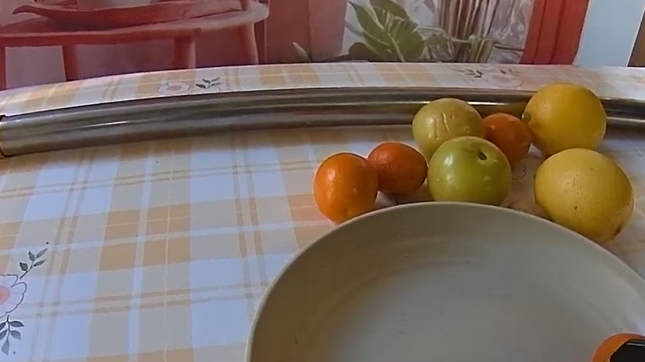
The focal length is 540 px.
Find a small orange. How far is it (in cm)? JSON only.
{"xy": [344, 180], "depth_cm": 27.8}
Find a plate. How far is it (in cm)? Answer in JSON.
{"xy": [408, 296], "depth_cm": 25.2}
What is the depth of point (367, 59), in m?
0.78
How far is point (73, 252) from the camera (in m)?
0.26
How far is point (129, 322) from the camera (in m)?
0.23
